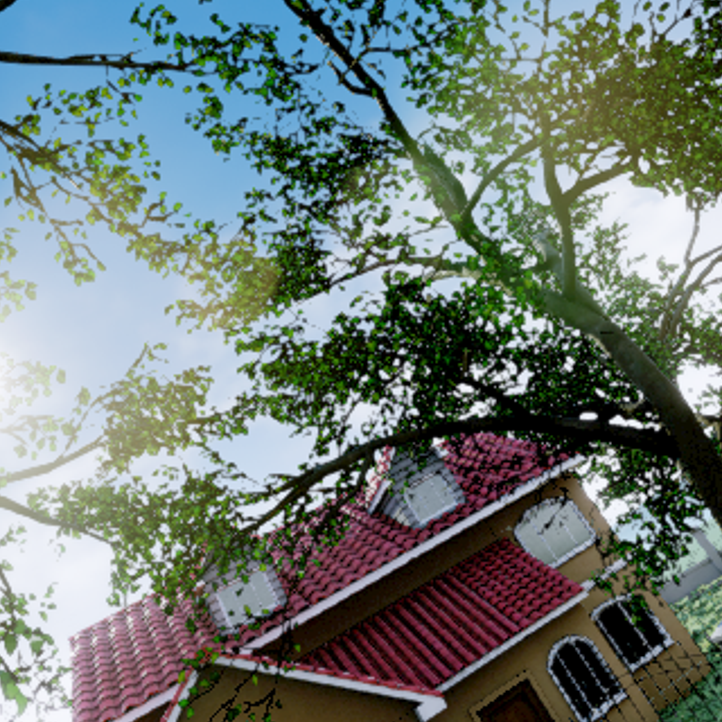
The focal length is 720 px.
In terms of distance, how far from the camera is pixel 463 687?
18325 mm

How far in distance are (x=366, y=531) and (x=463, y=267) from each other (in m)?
12.0

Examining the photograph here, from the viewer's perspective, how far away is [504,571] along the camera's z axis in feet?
68.8

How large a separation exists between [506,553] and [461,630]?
10.0 feet

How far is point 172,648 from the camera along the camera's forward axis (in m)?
20.4

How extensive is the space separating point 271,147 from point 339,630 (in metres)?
14.0

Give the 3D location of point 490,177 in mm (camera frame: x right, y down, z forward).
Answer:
(2019, -2969, 11322)

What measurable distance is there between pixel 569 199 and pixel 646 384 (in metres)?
2.79

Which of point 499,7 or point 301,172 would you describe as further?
point 301,172

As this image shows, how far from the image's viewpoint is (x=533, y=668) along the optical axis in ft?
61.6

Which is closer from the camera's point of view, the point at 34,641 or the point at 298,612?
the point at 34,641

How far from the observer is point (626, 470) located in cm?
4166

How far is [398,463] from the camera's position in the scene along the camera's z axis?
22756 millimetres

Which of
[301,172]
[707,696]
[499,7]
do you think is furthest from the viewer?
[707,696]

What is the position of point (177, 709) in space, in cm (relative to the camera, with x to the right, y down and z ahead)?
(-326, 589, 1330)

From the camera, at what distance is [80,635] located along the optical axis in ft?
76.7

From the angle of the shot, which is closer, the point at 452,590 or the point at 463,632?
the point at 463,632

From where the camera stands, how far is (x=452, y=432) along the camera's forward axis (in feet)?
38.2

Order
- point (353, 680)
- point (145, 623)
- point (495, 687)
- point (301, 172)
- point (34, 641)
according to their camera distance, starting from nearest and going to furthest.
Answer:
point (34, 641) → point (301, 172) → point (353, 680) → point (495, 687) → point (145, 623)

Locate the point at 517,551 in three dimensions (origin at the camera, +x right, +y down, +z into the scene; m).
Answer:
(4.22, 5.06, 21.51)

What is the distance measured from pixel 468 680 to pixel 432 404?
7.85 meters

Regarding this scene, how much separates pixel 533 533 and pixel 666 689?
4799mm

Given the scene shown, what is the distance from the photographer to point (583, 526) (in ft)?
75.1
